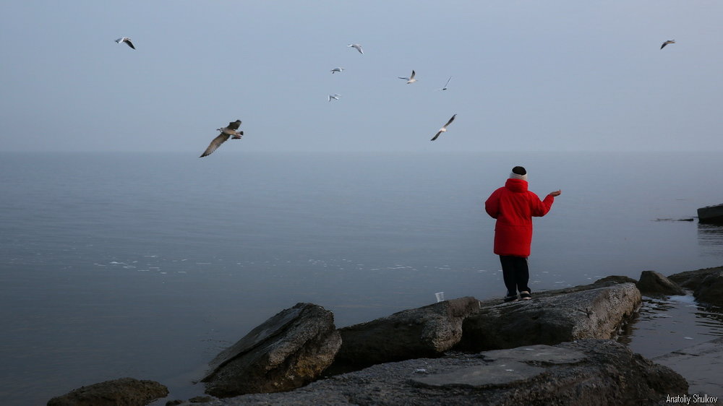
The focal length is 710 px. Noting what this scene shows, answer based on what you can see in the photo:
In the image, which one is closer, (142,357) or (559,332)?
(559,332)

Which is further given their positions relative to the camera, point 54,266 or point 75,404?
point 54,266

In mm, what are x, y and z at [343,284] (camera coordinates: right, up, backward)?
(-447, -2052, -17906)

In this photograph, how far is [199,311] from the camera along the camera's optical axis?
15.1 m

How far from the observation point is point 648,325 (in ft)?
36.5

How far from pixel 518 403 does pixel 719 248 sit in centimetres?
2035

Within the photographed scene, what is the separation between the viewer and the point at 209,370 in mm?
10492

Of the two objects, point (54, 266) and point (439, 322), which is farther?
point (54, 266)

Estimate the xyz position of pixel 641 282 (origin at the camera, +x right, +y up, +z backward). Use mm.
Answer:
(5535, -1564, -14023)

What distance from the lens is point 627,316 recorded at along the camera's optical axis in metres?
11.1

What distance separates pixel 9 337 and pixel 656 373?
11.1 metres

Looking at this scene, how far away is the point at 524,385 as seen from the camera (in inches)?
251

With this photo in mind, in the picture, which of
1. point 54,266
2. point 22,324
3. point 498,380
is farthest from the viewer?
point 54,266

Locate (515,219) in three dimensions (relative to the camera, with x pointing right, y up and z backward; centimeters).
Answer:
(227, -25, -1043)

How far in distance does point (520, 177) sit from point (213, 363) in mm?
5404

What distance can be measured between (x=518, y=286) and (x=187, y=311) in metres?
7.36

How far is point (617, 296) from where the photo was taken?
10.5 metres

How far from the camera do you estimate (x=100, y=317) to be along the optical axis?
14531 millimetres

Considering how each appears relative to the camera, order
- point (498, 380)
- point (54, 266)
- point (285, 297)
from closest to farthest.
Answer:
point (498, 380), point (285, 297), point (54, 266)

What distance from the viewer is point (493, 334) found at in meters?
9.62

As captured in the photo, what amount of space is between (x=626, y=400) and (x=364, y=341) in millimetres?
3897

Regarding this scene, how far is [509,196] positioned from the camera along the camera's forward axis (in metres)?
10.4

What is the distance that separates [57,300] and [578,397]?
1298cm
